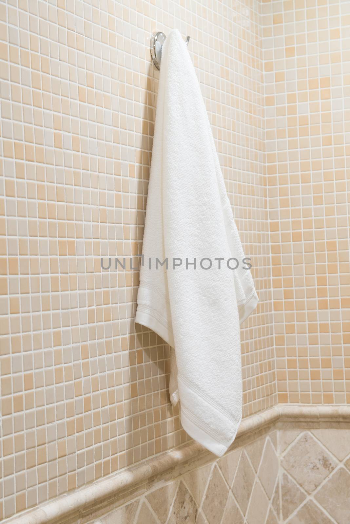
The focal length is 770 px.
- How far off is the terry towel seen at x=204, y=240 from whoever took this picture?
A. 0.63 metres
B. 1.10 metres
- B.
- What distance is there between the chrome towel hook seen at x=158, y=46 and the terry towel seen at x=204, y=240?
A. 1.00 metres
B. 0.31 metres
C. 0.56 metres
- B.
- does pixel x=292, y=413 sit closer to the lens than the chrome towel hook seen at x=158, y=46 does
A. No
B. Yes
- A.
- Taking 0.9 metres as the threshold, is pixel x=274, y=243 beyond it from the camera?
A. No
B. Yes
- B.
